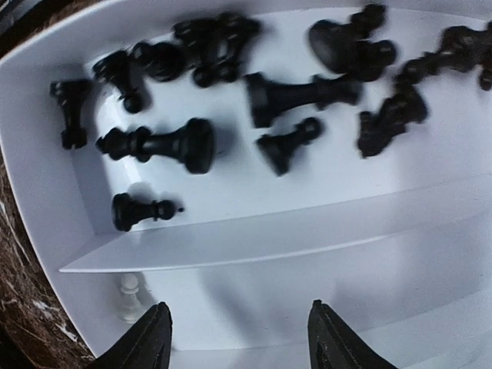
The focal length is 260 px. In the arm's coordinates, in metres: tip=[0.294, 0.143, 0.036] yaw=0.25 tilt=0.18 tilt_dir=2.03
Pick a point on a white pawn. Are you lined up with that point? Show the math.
White pawn: at (132, 310)
Where the gripper would land: (241, 288)
Offset right in the picture ≈ -0.058 m
Offset up in the picture ≈ -0.020 m
Picture right, in the arm's axes = (cos(yaw), sin(yaw)) = (cos(0.25), sin(0.25)) = (0.969, 0.247)
Picture up, in the arm's axes = (-sin(yaw), cos(yaw)) = (-0.247, 0.969)
Move = offset right × picture right + offset up × picture up = -0.058 × (0.969, 0.247) + (-0.020) × (-0.247, 0.969) = (-0.051, -0.034) m
Goal = tip + move = (0.294, 0.143) + (-0.051, -0.034) = (0.243, 0.109) m
Distance to move = √((-0.051)² + (-0.034)²) = 0.061 m
Lined up (within 0.02 m)? 0.061 ≥ 0.02, so no
